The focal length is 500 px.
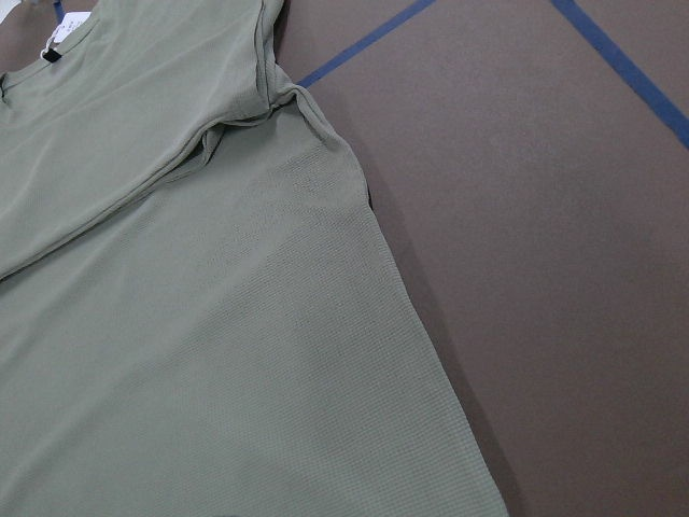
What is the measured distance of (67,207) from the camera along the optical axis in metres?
0.435

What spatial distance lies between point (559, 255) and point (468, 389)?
0.272ft

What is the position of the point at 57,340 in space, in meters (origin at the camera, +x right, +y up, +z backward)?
(-0.225, -0.065, -0.387)

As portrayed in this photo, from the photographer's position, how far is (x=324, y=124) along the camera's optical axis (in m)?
0.344

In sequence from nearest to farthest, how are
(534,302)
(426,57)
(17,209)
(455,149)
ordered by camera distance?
1. (534,302)
2. (455,149)
3. (426,57)
4. (17,209)

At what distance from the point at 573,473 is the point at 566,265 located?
0.098 metres

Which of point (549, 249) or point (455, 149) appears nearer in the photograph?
point (549, 249)

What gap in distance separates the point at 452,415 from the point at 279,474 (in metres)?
0.103

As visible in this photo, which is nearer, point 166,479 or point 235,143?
point 166,479

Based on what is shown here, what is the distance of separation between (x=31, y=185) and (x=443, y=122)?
0.387 meters

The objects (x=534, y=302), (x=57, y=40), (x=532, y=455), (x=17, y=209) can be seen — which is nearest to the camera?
(x=532, y=455)

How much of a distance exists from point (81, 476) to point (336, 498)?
189 millimetres

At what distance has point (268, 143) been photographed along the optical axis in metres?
0.368

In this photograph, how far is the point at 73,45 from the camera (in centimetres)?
53.9

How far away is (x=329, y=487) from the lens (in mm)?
262

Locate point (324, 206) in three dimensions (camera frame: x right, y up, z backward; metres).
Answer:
(-0.014, 0.033, -0.326)

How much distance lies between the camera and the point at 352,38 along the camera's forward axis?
0.371 m

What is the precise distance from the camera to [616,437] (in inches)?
8.64

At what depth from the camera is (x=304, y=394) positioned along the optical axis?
287mm

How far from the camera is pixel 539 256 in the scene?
260 mm

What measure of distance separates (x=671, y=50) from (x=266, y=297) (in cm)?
27.2

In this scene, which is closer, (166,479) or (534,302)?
(534,302)

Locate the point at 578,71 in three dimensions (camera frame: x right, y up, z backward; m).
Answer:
(0.134, 0.107, -0.287)
